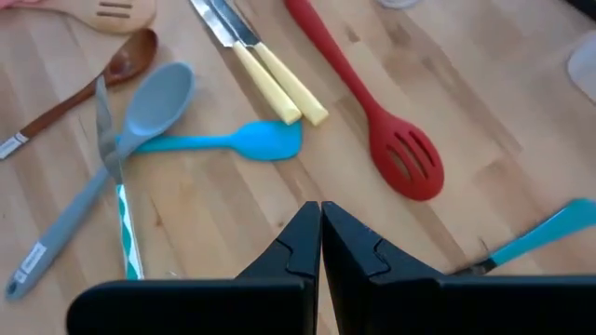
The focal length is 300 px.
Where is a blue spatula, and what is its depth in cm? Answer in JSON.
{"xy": [267, 140], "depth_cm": 29.1}
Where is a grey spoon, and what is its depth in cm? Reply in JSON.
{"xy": [162, 97], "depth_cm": 29.7}
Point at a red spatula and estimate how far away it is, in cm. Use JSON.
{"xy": [402, 147], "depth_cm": 27.0}
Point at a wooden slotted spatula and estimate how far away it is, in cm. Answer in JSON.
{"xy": [116, 17], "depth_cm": 33.9}
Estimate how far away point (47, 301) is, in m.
0.282
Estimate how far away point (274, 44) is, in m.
0.320
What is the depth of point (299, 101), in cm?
29.2
